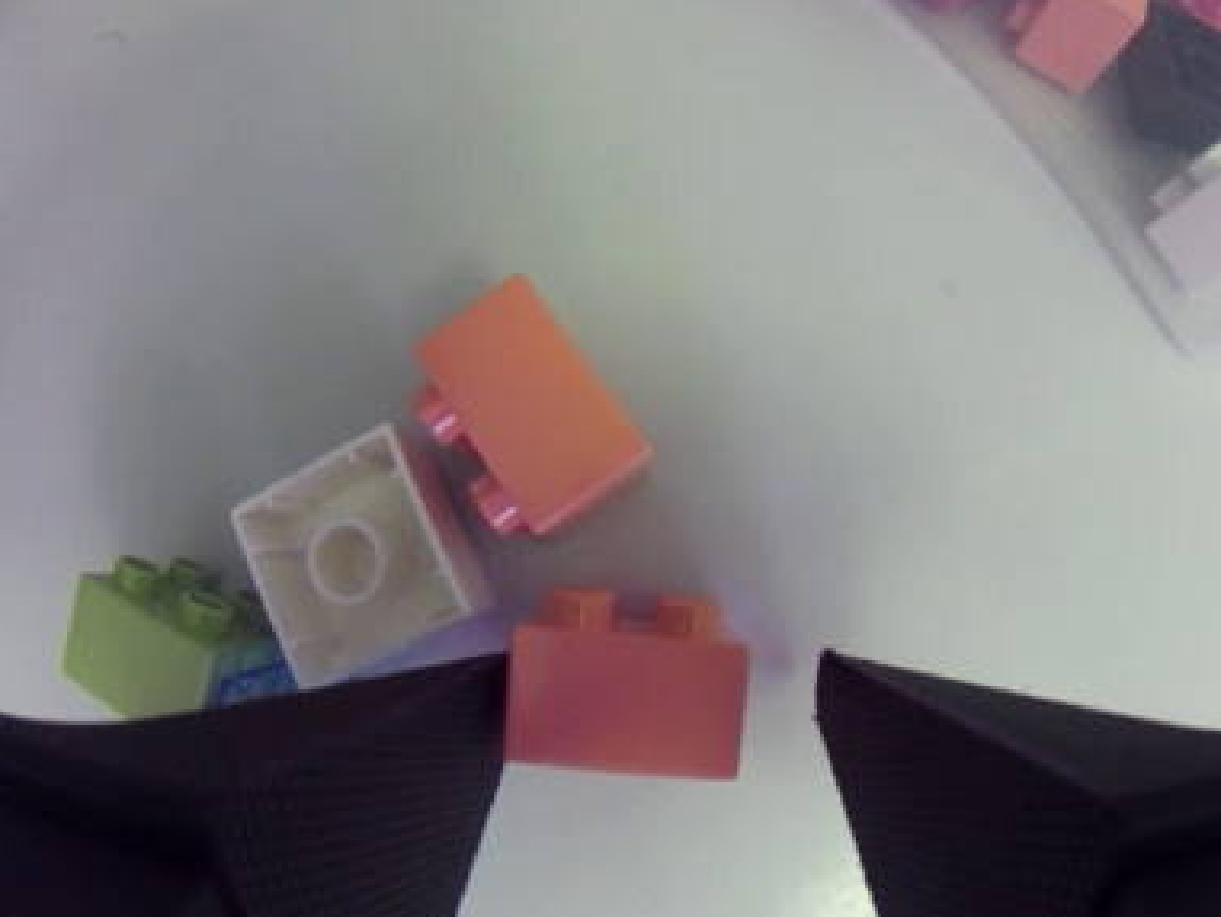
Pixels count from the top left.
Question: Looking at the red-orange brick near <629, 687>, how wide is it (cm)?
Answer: Just about 3.1 centimetres.

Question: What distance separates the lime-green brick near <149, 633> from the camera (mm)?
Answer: Somewhere near 89 millimetres.

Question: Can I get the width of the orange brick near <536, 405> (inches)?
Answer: It's about 0.8 inches across.

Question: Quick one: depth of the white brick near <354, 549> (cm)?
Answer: 10.4 centimetres from the camera.

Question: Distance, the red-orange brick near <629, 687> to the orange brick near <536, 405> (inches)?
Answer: Close to 1.5 inches.

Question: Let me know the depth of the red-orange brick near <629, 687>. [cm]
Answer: I'd estimate 9.3 centimetres.

